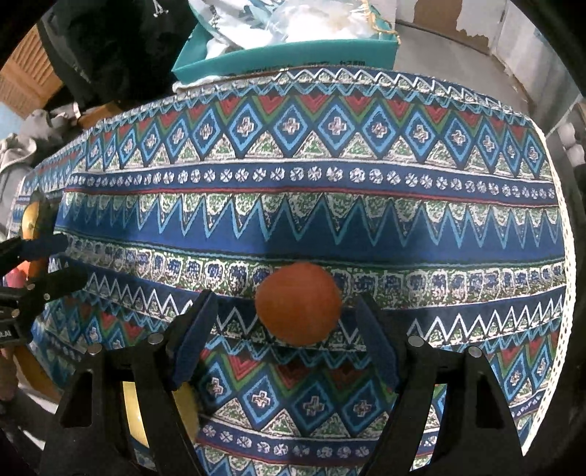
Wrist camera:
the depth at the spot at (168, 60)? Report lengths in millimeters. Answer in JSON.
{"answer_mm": 392}

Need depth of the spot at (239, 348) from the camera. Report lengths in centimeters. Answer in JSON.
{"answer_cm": 14.3}

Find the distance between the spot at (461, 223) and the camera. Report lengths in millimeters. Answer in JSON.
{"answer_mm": 131}

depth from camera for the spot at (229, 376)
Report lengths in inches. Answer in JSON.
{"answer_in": 5.4}

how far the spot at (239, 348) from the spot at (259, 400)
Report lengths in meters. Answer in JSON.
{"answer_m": 0.042}

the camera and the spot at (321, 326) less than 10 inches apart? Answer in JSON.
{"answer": true}

